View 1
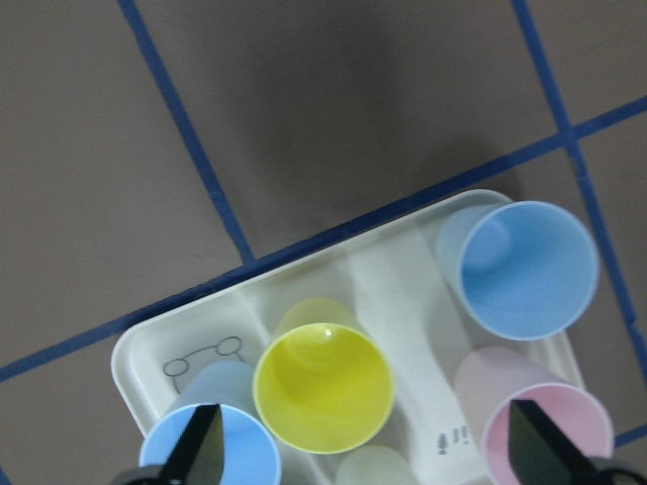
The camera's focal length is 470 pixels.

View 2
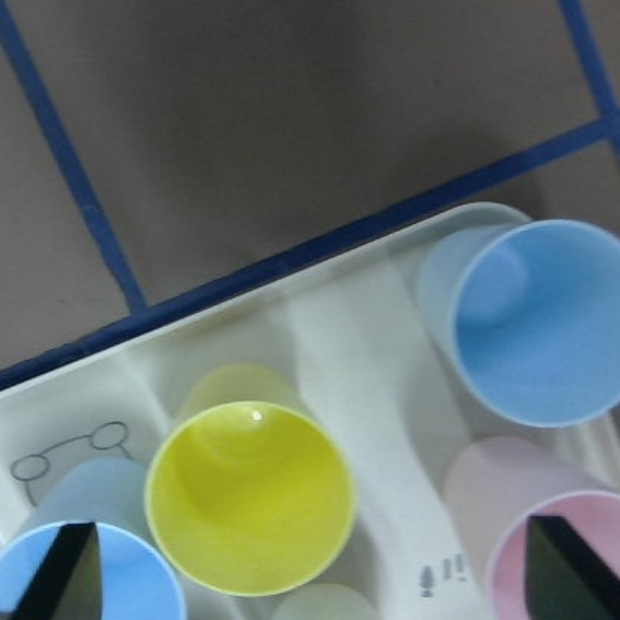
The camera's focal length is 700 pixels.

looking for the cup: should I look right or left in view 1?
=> right
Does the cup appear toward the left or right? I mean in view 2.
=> right
